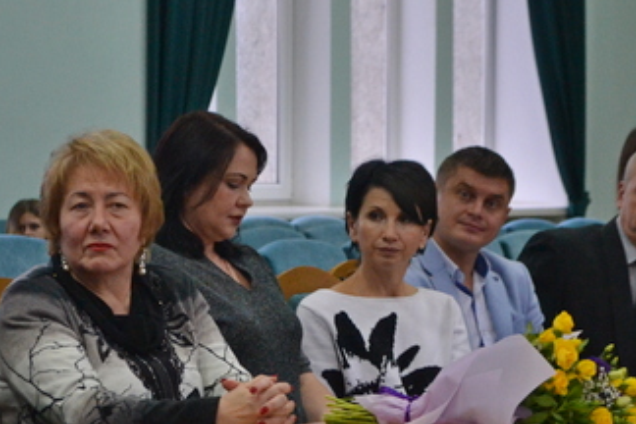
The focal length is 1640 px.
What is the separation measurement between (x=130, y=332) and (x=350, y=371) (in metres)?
0.71

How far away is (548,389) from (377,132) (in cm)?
700

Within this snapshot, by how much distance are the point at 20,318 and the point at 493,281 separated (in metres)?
1.51

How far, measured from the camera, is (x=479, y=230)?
3.85 metres

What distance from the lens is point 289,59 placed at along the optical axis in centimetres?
884

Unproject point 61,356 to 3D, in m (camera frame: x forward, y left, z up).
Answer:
(2.69, 0.42, -0.24)

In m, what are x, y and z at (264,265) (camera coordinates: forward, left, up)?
(3.42, 0.11, -0.11)

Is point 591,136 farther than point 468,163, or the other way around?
point 591,136

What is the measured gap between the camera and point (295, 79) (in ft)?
29.0

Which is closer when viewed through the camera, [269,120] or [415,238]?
[415,238]

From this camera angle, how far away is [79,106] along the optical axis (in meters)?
7.48

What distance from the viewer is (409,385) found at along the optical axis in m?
3.40

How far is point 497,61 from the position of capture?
9978 mm

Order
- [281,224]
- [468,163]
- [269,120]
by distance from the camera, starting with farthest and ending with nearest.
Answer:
[269,120] → [281,224] → [468,163]

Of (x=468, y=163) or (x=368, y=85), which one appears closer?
(x=468, y=163)

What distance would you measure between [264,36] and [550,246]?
16.1ft

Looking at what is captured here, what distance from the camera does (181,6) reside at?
7.72 meters

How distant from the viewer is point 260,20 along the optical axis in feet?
28.7

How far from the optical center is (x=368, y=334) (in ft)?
11.3

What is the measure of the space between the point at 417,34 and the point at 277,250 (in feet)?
13.1

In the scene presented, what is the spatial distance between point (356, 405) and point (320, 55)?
6155 mm

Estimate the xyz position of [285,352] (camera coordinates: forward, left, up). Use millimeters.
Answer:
(3275, 65, -280)

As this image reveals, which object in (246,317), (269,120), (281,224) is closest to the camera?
(246,317)
